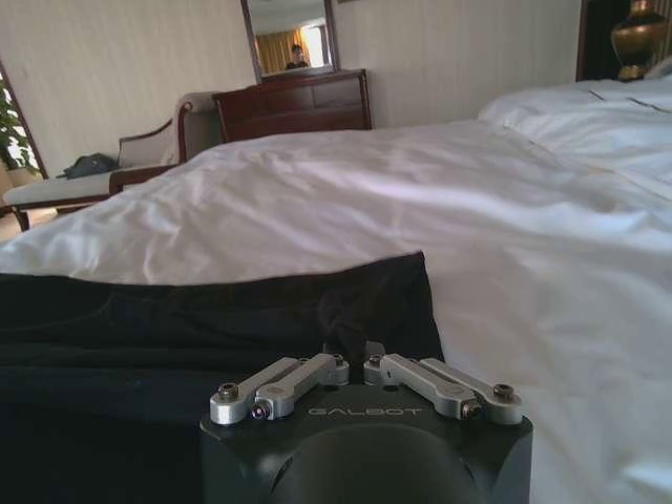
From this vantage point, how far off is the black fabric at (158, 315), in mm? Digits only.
367
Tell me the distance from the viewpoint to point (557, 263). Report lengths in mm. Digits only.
365
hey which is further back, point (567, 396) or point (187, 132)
point (187, 132)
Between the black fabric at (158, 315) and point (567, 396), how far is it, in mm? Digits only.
322
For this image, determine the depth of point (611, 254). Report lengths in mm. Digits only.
373
